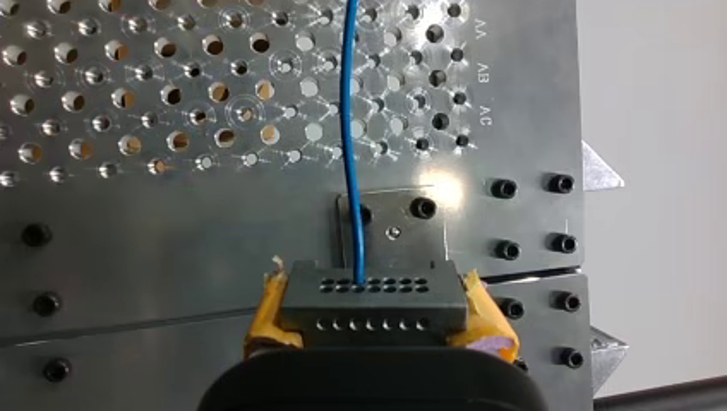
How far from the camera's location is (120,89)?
0.22 meters

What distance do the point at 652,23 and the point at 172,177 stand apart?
27.1 centimetres

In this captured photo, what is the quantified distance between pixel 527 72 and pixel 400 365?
20.8 centimetres

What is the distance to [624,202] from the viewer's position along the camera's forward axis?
30.6 centimetres

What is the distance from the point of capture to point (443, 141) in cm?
24.7

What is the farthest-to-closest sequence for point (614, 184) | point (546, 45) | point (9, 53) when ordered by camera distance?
point (614, 184), point (546, 45), point (9, 53)

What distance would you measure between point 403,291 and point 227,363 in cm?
14.9

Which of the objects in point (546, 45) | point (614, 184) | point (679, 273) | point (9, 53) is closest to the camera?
point (9, 53)

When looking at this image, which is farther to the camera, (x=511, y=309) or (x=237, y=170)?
(x=511, y=309)

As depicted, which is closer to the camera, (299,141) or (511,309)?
(299,141)

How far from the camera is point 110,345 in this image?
9.09 inches

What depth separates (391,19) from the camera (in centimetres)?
23.7

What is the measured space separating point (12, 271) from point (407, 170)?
0.18 m

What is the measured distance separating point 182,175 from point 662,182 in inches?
10.59

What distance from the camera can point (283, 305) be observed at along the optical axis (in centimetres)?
11.5

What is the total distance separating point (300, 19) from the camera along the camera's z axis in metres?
0.23

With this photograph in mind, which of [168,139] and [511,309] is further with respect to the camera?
[511,309]

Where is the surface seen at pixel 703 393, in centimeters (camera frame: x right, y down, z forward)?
(21.4, 11.0, 32.6)

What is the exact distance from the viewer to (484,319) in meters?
0.12

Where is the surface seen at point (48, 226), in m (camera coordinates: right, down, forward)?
(-0.136, 0.003, 0.222)

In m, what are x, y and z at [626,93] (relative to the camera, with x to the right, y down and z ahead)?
(0.148, -0.072, 0.295)

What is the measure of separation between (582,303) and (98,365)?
23.3 centimetres

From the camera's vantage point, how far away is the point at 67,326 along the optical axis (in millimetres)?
227
